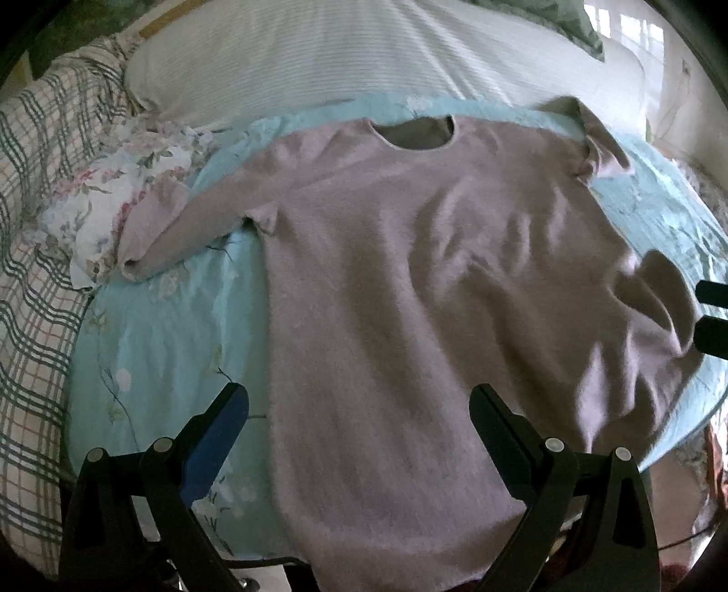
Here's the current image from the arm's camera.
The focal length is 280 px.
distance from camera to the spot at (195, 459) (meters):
0.062
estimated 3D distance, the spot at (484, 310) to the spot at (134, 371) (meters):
0.395
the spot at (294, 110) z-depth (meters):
0.483
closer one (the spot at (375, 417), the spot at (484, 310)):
spot at (375, 417)
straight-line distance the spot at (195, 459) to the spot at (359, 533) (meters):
0.152
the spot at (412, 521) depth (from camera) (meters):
0.153
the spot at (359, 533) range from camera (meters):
0.150
